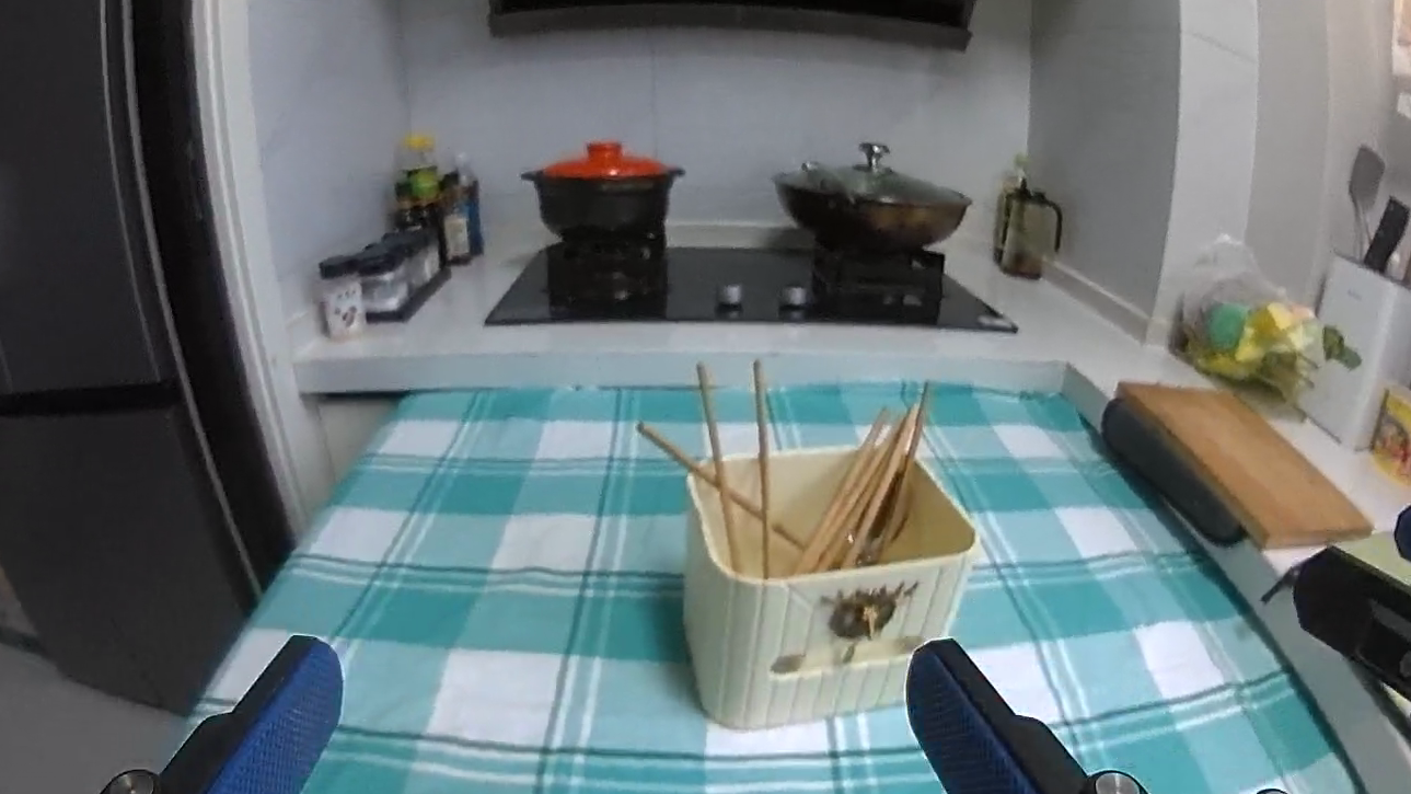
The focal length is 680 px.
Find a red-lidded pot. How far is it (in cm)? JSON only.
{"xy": [604, 192], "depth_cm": 90.9}
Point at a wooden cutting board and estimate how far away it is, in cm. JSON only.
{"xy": [1194, 424], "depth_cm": 53.2}
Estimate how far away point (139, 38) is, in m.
0.530
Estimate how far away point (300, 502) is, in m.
0.844
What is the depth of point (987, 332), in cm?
82.1
